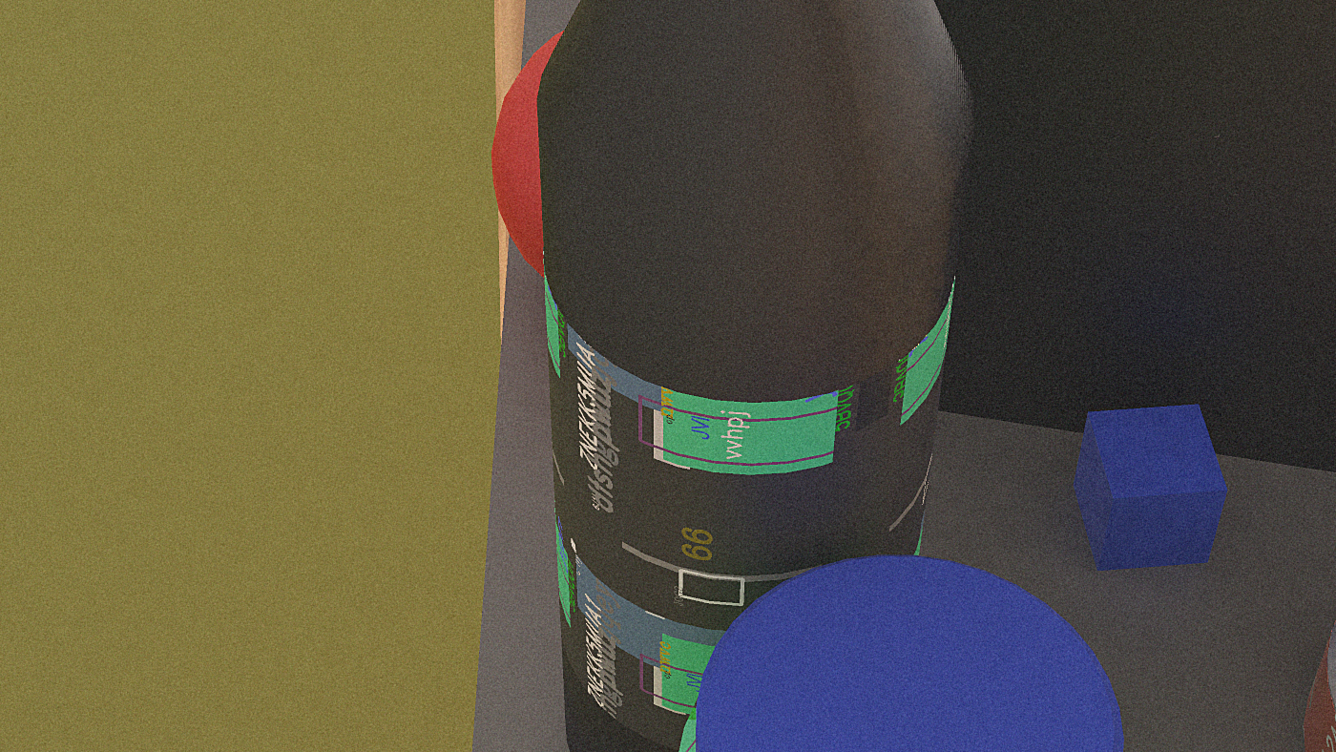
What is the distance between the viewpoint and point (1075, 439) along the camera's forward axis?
61.2cm

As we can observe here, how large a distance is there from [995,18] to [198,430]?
1.20 metres

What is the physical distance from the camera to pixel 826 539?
45.0 cm

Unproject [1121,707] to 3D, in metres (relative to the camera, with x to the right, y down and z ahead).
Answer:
(0.105, 0.077, 0.556)

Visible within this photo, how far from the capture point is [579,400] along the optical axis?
0.44m

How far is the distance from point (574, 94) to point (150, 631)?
3.918ft

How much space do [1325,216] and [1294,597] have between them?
95 millimetres

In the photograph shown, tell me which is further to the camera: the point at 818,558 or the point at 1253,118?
the point at 1253,118

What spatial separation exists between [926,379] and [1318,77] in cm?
13.8

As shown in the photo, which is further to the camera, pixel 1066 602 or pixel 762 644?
pixel 1066 602

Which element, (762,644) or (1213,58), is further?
(1213,58)

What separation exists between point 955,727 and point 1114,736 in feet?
0.09

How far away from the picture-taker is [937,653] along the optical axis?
16.97 inches

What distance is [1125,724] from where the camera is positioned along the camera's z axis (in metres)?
0.55

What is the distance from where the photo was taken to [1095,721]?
42.1cm

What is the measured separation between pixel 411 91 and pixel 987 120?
1386 mm

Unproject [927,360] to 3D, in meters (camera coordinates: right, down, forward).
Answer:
(0.047, -0.003, 0.435)

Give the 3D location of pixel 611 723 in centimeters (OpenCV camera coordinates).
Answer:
(-1.2, 7.4, 50.8)

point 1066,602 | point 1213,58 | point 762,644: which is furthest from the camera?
point 1066,602

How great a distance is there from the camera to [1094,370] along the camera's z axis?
596 mm

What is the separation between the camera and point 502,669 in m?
0.56

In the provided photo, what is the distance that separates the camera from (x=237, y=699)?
1497mm

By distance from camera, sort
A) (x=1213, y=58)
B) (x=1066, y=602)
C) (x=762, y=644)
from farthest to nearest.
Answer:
(x=1066, y=602) → (x=1213, y=58) → (x=762, y=644)
